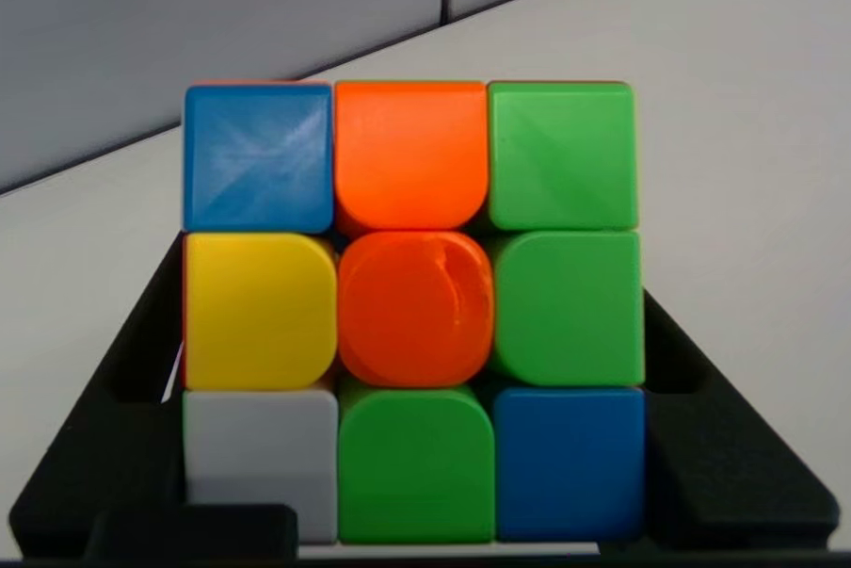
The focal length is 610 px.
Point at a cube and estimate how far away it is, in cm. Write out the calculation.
Location: (256, 126)
Opposite edges: (184, 158), (331, 158)
Span in pixels = 331 - 184 = 147 px
Real span ≈ 1.9 cm
Depth = focal length * real span / span in pixels = 610 * 1.9 / 147 = 7.9 cm
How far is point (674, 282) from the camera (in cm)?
20.2
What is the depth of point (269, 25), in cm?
20.1
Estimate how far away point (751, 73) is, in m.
0.214
